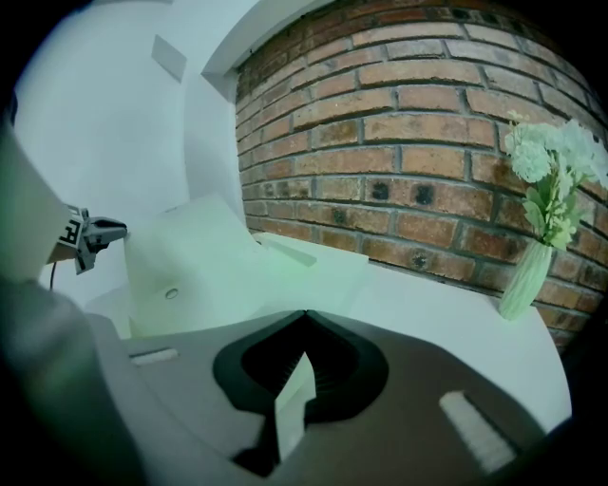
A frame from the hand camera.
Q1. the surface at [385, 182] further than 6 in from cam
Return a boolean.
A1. True

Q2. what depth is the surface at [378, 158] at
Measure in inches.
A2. Approx. 8.6 in

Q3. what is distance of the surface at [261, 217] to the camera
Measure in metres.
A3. Approx. 0.492 m

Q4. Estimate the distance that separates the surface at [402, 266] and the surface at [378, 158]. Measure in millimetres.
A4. Approx. 211 mm

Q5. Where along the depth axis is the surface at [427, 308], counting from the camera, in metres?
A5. Approx. 0.169 m

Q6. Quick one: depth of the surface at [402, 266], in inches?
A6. Approx. 10.0 in

